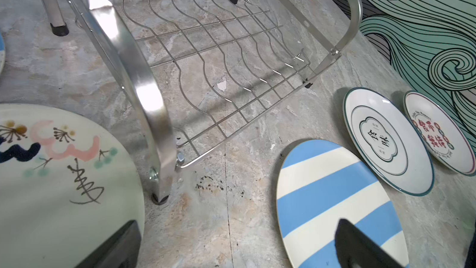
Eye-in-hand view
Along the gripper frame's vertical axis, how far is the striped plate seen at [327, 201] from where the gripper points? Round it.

Down 14 centimeters.

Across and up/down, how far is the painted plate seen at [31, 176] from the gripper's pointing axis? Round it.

Left 17 centimeters / down 3 centimeters.

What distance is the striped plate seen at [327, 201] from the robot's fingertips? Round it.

23 centimeters.

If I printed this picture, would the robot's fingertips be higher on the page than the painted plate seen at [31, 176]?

No.

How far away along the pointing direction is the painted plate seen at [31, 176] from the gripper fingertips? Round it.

7 centimeters.

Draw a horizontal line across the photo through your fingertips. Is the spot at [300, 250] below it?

Yes.

